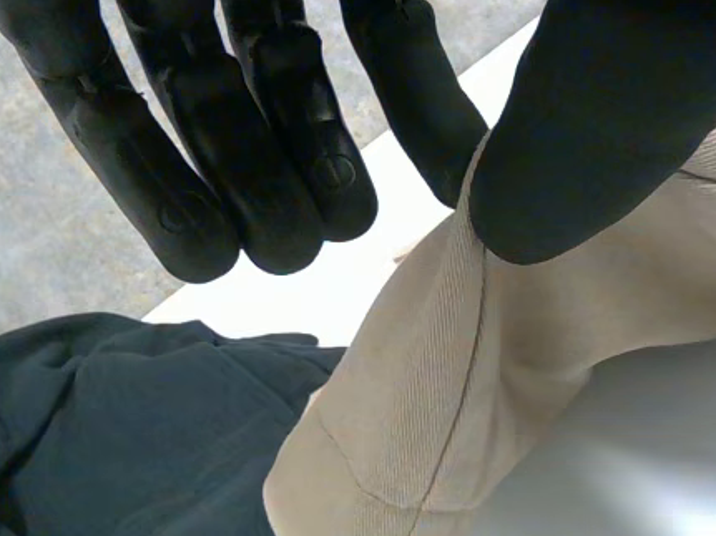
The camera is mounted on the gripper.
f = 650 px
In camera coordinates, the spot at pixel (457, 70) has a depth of 26.9 in.
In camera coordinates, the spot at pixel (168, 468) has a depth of 10.6 in.
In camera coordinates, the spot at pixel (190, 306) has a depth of 23.1 in.
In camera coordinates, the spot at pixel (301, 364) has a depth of 11.0 in.
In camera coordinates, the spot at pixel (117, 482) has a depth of 11.0 in.
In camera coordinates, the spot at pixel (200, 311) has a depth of 21.9 in.
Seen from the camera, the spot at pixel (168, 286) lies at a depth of 25.6 in.
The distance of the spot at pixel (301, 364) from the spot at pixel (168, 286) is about 16.1 in.
